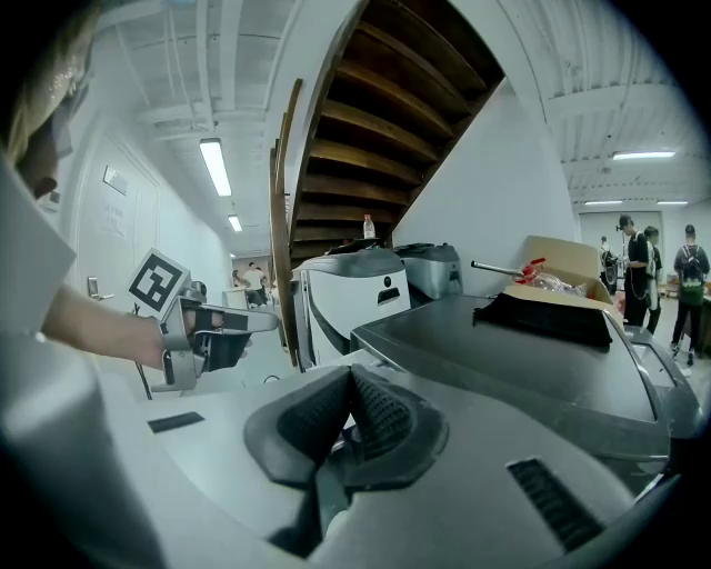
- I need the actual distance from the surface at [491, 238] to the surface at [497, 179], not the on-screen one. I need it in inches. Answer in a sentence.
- The estimated distance from the surface at [497, 179] to the surface at [491, 238] is 19.5in.
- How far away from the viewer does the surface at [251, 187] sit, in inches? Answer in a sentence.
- The surface at [251, 187] has a depth from the camera of 97.5in.
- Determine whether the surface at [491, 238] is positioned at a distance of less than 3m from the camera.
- Yes.
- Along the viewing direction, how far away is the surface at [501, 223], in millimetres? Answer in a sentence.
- Looking through the camera, the surface at [501, 223] is about 1062mm away.
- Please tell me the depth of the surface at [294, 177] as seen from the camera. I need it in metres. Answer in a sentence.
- Looking through the camera, the surface at [294, 177] is about 1.098m away.
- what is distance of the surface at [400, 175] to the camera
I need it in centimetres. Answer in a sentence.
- From where the picture was taken, the surface at [400, 175] is about 135.3cm away.
